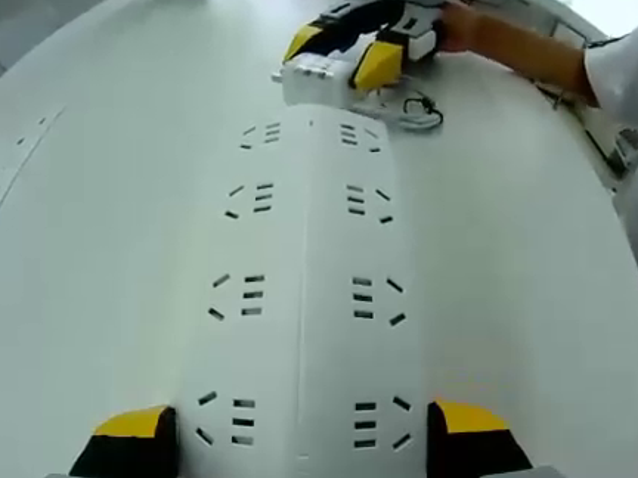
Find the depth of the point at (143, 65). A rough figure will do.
The point at (143, 65) lies at roughly 0.28 m from the camera.
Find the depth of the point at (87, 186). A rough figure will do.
The point at (87, 186) lies at roughly 0.18 m from the camera.
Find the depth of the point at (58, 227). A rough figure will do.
The point at (58, 227) lies at roughly 0.16 m from the camera.
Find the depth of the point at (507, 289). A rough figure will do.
The point at (507, 289) lies at roughly 0.15 m from the camera.
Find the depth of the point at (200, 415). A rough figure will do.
The point at (200, 415) lies at roughly 0.08 m from the camera.
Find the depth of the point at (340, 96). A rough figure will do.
The point at (340, 96) lies at roughly 0.20 m from the camera.
